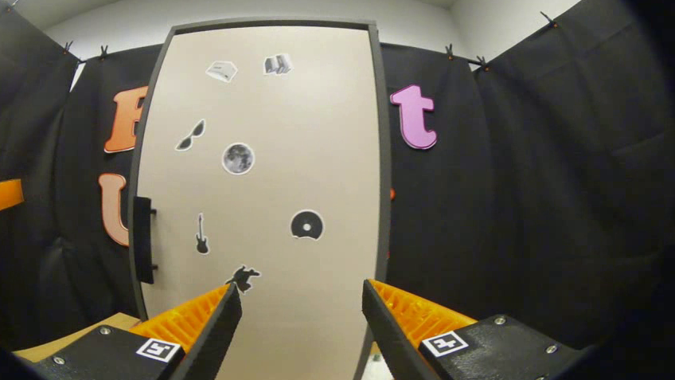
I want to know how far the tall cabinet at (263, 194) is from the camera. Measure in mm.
358 mm
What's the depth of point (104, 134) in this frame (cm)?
54.9 cm
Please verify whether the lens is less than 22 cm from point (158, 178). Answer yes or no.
no
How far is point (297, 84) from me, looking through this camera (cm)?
37.1 cm
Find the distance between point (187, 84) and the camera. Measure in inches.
13.1 in
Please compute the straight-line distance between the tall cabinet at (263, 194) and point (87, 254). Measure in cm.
85.5 cm
